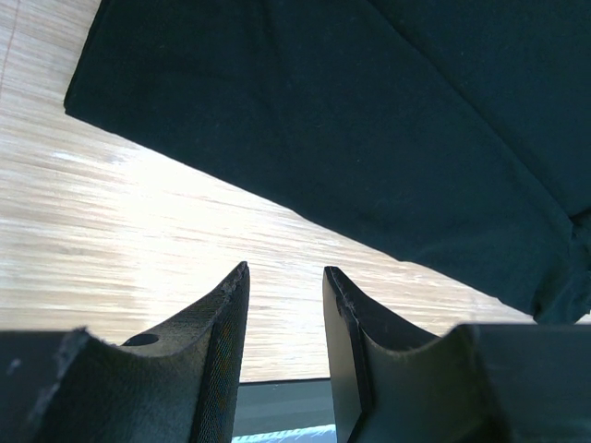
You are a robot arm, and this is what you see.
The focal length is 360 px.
Query: Is the black cloth at (421,126) beyond where the jaws end up after a 30 cm advance along their pointing direction? Yes or no?
Result: No
Query: left or right for the black cloth at (421,126)
Answer in a sentence.
Result: The side of the gripper that the black cloth at (421,126) is on is the right.
